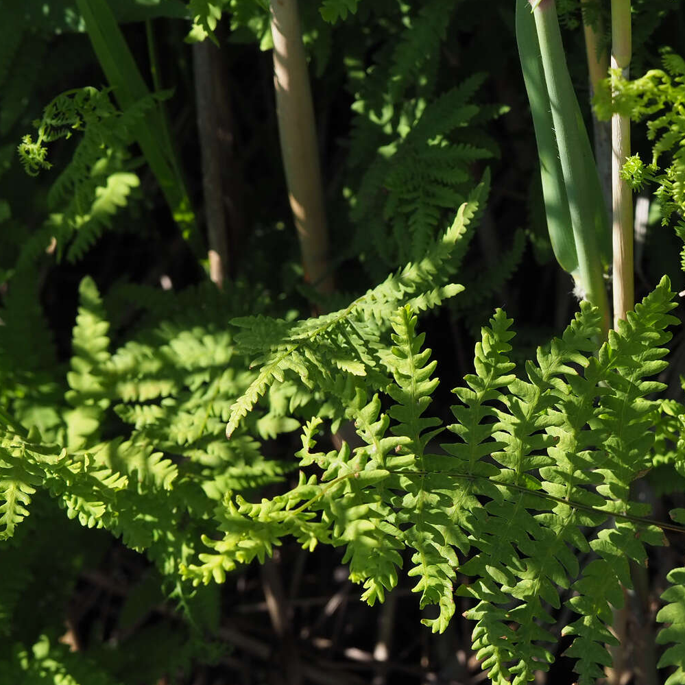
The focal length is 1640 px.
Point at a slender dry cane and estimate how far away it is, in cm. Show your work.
Position in the image: (211, 158)
Opposite edges: (203, 40), (219, 287)
Span in pixels = √((219 - 203)² + (287 - 40)²) = 248 px
Actual span ≈ 10.5 cm
Depth = focal length × actual span / span in pixels = 1640 × 10.5 / 248 = 69.4 cm
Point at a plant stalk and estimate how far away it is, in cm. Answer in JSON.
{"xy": [592, 31], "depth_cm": 56.5}
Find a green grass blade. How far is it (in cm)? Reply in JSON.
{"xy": [134, 94], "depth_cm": 62.3}
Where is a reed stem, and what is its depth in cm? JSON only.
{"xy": [568, 145], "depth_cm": 53.5}
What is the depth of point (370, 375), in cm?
54.9
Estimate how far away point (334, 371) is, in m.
0.549
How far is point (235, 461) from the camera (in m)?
0.638
